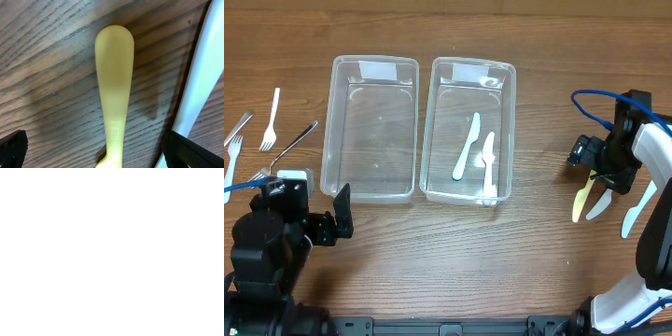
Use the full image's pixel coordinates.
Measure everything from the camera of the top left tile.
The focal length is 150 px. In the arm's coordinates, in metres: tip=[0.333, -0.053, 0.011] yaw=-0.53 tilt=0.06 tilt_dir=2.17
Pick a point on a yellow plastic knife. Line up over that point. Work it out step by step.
Yellow plastic knife: pixel (114, 79)
Spot straight below the gripper: (93, 119)
Error right in the image ≈ 0.014 m
Error up in the image ≈ 0.036 m
Image right, in the arm's axes = (cos(yaw), sin(yaw)) = (cos(-0.53), sin(-0.53)) = (0.863, -0.506)
Image up, in the arm's axes = (-sin(yaw), cos(yaw)) = (0.506, 0.863)
Move = error right × image right + error up × image up = 0.014 × (0.863, -0.506) + 0.036 × (0.506, 0.863) = (0.030, 0.024) m
New position = tip + move = (0.333, -0.053) + (0.030, 0.024) = (0.363, -0.029) m
Distance to move = √(0.030² + 0.024²) = 0.038 m
Lined up before moving (within 0.02 m)? 0.038 ≥ 0.02, so no
